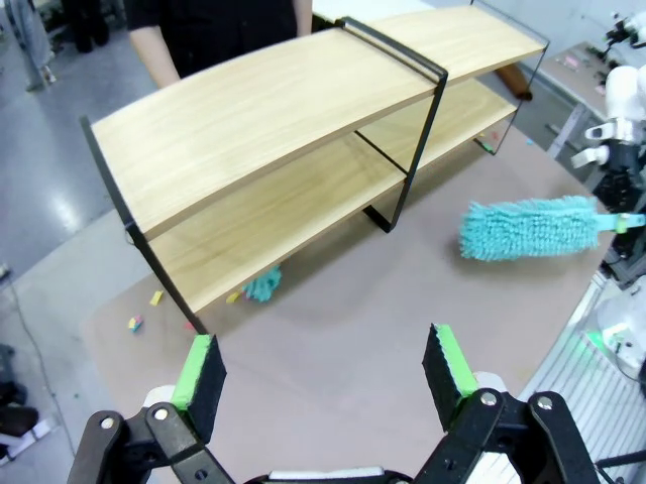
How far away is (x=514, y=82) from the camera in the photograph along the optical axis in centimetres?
252.9

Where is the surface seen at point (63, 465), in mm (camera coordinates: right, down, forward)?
(-1092, 915, 1053)

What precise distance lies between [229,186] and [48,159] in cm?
244.0

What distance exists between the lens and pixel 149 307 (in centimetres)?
60.9

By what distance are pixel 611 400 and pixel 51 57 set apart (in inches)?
180.79

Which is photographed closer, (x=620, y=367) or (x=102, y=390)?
(x=620, y=367)

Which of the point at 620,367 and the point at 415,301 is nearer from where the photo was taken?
the point at 415,301

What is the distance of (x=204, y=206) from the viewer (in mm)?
323

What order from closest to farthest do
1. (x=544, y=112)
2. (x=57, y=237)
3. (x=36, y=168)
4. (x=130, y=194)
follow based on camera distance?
(x=130, y=194) < (x=57, y=237) < (x=36, y=168) < (x=544, y=112)

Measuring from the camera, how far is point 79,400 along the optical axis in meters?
1.223

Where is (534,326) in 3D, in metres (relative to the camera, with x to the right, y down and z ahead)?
(0.416, 0.155, 0.629)

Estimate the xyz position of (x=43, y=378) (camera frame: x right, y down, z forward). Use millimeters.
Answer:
(-1273, 598, 1244)

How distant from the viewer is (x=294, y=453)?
0.500m

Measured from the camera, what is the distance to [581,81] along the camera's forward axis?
4.629 feet

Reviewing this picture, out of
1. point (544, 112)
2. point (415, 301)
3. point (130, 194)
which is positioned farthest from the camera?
point (544, 112)

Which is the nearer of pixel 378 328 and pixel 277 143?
pixel 277 143

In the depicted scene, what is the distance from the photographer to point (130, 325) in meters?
0.586

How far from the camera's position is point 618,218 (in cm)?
55.6

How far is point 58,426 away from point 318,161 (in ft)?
5.102

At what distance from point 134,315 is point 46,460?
1.239 meters

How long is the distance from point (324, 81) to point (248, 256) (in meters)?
0.250

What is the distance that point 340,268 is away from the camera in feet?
2.216

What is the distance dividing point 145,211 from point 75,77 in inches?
129.59
